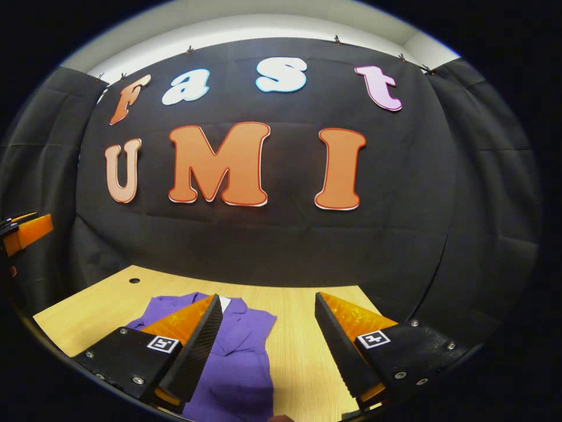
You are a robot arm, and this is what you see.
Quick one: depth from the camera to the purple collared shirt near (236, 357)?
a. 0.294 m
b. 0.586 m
a
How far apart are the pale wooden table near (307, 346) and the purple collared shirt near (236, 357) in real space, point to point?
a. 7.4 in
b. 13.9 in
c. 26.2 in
a
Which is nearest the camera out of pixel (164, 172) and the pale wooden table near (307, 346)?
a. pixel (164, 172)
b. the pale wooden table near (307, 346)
b
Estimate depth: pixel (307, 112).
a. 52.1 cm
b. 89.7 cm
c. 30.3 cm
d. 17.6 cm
a
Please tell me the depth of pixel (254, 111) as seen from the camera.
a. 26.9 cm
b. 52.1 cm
b
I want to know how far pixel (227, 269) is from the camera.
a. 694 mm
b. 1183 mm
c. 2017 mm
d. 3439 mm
a
